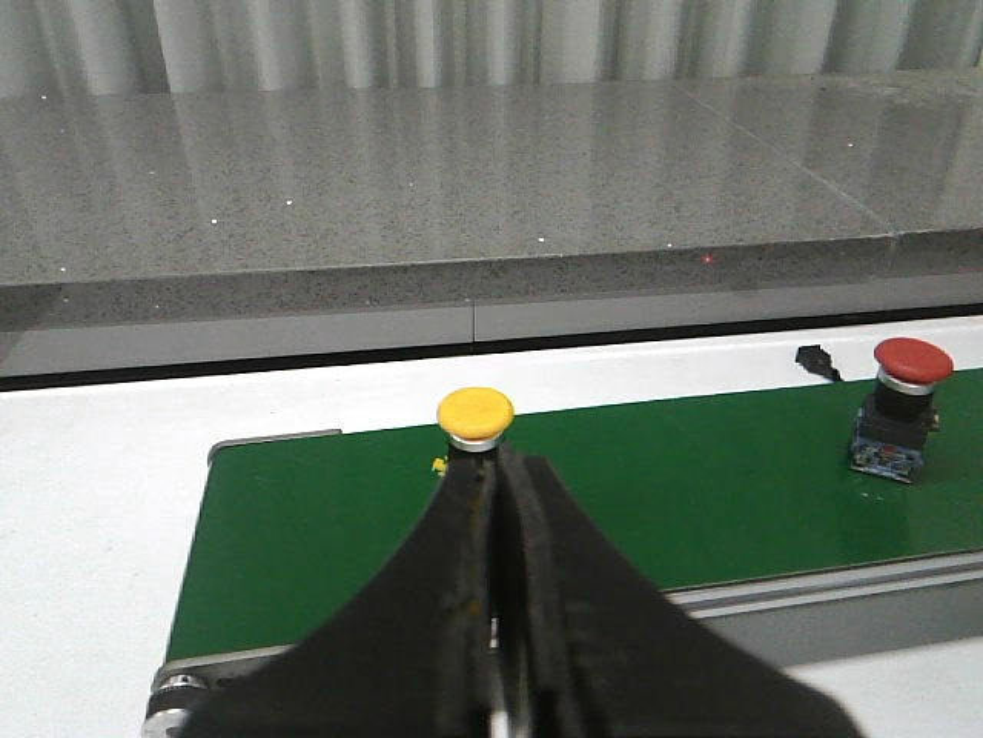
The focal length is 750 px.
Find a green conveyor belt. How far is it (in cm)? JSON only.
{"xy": [722, 488], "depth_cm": 42.6}
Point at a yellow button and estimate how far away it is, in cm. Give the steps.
Position in the image: (469, 406)
Opposite edges: (438, 414), (513, 414)
Size in pixels = 513 - 438 = 75 px
True size ~ 3.1 cm
Depth = focal length * true size / size in pixels = 750 * 3.1 / 75 = 31.0 cm
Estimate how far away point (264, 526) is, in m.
0.404
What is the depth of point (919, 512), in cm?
40.5
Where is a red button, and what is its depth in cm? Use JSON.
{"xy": [916, 362], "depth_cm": 40.0}
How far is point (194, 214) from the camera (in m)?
0.711
